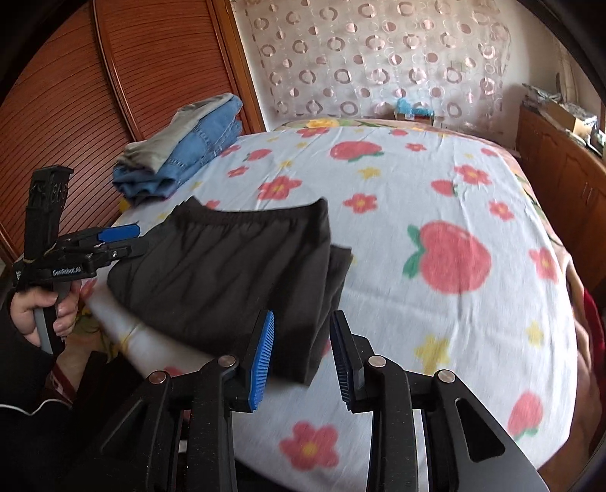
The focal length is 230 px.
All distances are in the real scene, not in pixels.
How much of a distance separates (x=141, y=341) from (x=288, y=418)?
181mm

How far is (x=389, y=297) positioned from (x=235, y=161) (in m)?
0.418

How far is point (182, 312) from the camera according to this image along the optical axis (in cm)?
20.3

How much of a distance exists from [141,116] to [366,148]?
2.952 feet

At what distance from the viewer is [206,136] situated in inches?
17.55

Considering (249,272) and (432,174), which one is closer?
(249,272)

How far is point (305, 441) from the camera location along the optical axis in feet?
0.413

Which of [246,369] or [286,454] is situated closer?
[246,369]

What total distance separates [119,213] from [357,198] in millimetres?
910

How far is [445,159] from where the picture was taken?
31.3 cm

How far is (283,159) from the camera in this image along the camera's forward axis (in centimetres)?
40.5

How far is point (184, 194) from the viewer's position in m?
0.411

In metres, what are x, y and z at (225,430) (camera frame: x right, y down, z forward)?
(-0.020, 0.044, 0.047)

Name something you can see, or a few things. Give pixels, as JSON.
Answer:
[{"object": "wooden wardrobe", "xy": [113, 94]}]

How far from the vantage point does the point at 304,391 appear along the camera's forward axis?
0.152 meters

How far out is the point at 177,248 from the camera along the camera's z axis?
0.875ft

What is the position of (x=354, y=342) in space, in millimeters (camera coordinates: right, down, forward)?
(21, 32, 88)

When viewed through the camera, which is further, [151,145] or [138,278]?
[151,145]
